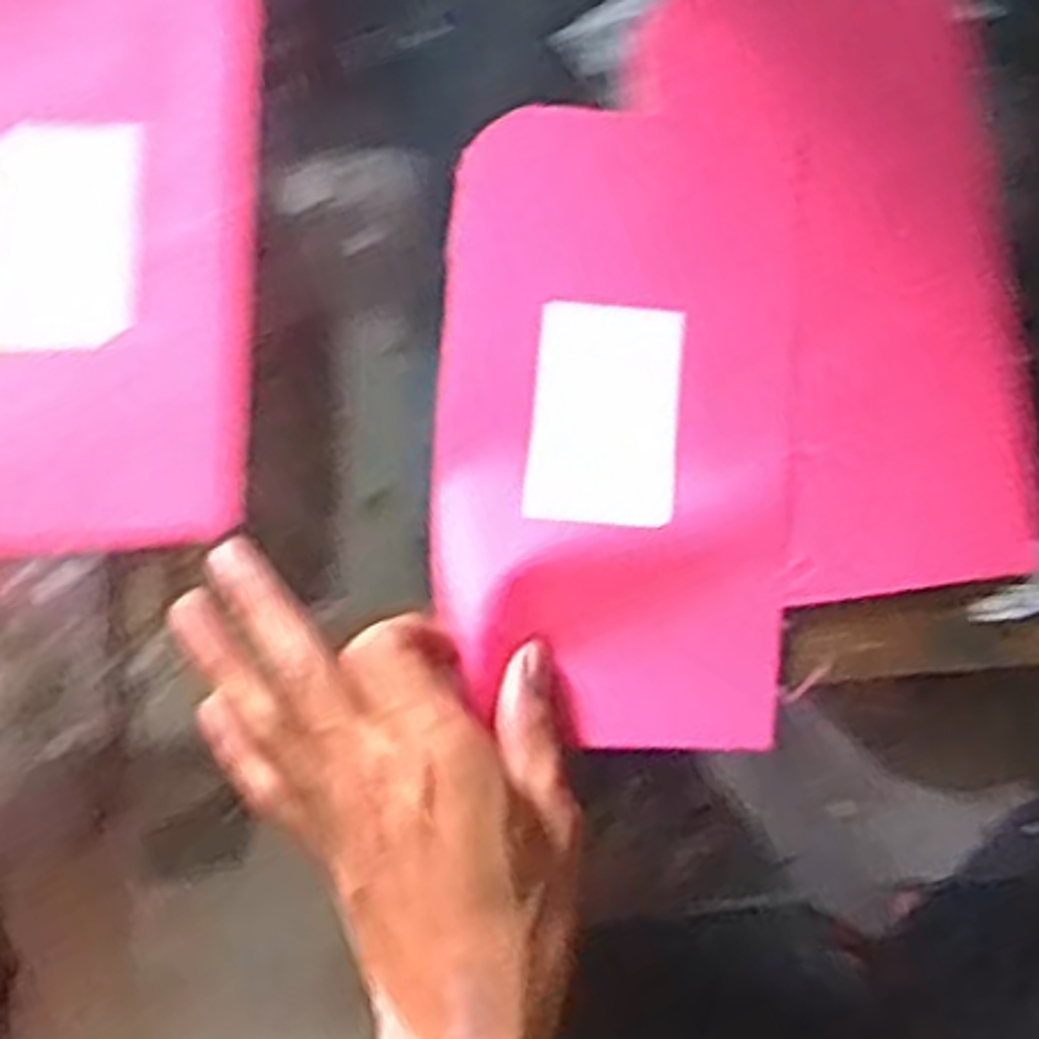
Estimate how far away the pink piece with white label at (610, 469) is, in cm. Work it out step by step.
Edges: (622, 109), (589, 748)
True size ≈ 22.9 cm
Size in the image = √((622 - 589)² + (748 - 109)²) = 640 px
Focal length ≈ 1390 px
Depth = focal length × true size / size in the image = 1390 × 22.9 / 640 = 49.7 cm
